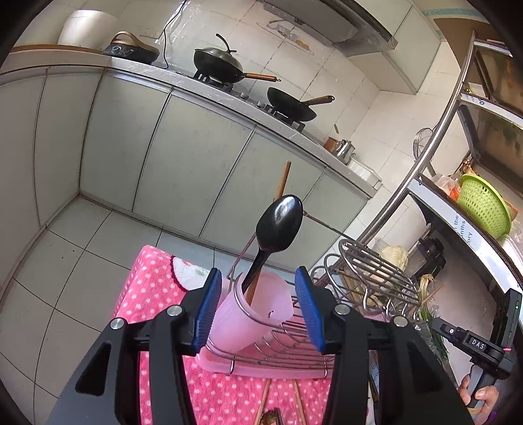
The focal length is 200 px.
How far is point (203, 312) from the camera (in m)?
0.08
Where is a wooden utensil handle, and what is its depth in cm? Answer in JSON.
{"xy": [326, 99], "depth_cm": 71.8}
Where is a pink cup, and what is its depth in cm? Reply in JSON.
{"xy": [233, 331], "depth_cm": 18.3}
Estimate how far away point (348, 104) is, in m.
1.25
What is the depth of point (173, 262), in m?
0.33
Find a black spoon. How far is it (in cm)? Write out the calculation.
Location: (278, 225)
Opposite edges: (241, 284), (297, 197)
Apparent span = sqrt((297 - 241)**2 + (284 - 197)**2) = 103 px
True span ~ 9.4 cm
Distance from the camera = focal length * true span / apparent span = 200 * 9.4 / 103 = 18.3 cm
